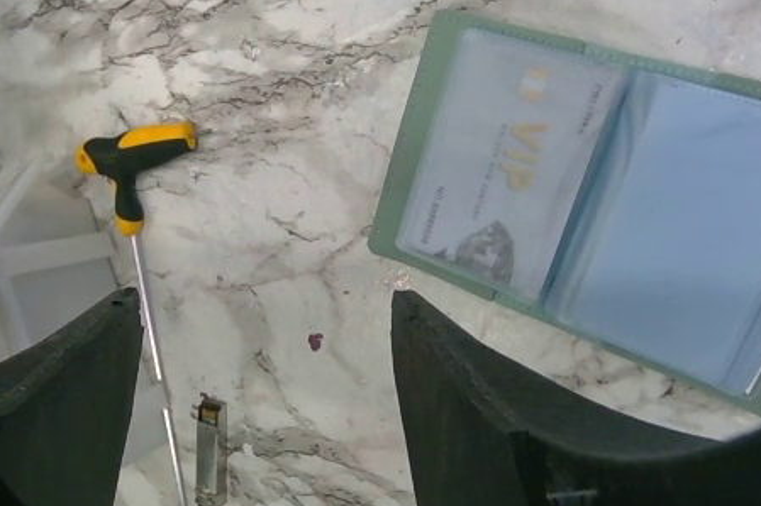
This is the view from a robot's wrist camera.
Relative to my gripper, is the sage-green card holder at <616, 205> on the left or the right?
Right!
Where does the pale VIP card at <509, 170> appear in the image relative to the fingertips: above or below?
In the image, the pale VIP card at <509, 170> is above the fingertips.
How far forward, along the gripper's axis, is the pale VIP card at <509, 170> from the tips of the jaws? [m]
Close to 0.095 m.
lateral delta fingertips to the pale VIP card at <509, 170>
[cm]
I'd say 9.0 cm to the right.
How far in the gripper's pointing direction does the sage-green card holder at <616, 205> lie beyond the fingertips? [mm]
78 mm forward.
